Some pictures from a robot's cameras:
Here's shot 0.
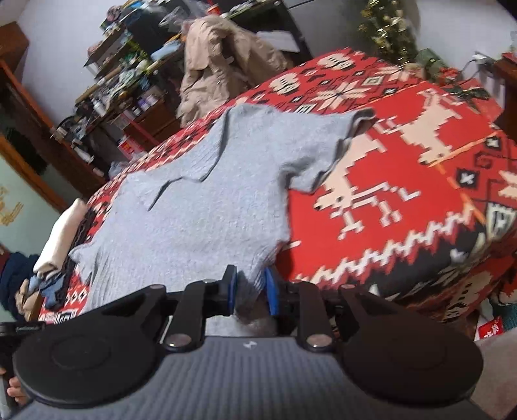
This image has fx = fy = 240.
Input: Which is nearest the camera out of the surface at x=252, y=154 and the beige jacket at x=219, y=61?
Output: surface at x=252, y=154
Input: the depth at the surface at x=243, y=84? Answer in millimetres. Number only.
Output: 1026
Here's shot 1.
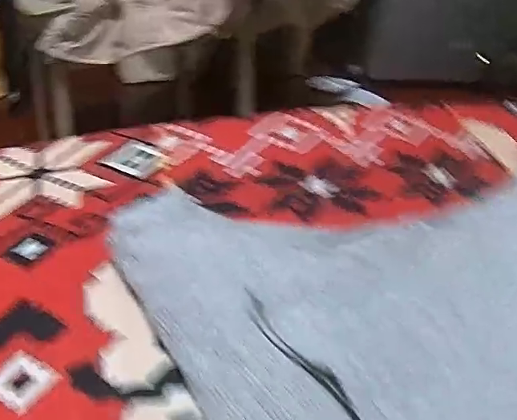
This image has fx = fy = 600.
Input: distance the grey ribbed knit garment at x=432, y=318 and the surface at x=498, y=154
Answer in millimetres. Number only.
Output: 200
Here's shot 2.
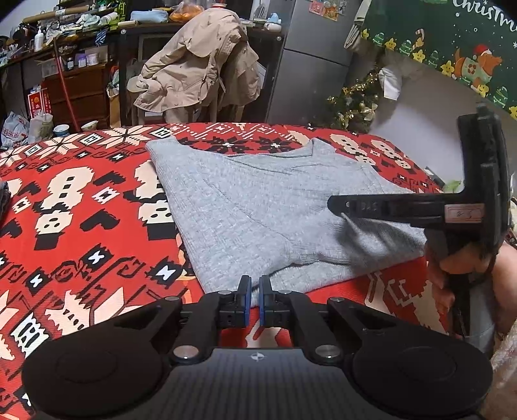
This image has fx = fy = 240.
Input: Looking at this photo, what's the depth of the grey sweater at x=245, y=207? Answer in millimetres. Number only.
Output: 253
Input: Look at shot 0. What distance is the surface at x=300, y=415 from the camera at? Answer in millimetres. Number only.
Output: 32
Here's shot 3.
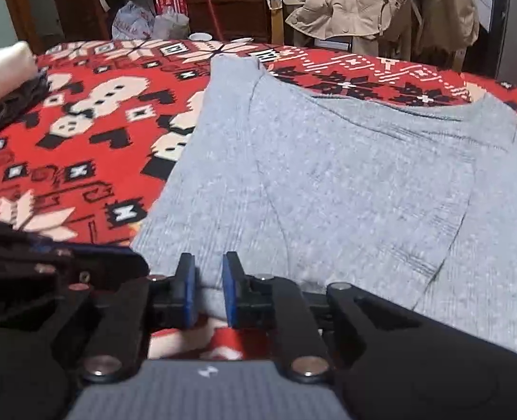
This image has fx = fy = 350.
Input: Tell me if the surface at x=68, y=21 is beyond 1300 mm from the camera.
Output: Yes.
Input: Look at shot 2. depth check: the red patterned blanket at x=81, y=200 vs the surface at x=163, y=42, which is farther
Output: surface at x=163, y=42
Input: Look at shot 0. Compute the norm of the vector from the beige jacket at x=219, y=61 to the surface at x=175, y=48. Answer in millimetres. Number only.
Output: 707
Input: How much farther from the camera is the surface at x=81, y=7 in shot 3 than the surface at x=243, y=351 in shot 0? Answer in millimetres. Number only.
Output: 1875
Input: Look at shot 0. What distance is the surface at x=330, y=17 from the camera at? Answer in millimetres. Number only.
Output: 1067
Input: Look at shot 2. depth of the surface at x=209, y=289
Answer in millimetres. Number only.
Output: 181
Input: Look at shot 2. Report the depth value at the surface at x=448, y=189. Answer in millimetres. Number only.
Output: 883
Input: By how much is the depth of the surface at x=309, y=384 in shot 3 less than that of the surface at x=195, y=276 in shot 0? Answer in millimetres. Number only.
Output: 158
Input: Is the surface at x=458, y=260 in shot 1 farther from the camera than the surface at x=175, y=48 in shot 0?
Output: No.
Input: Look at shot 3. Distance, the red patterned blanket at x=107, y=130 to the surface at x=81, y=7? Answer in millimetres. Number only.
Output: 2371
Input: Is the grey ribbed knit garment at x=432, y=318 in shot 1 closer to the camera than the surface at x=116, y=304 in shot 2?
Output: No.
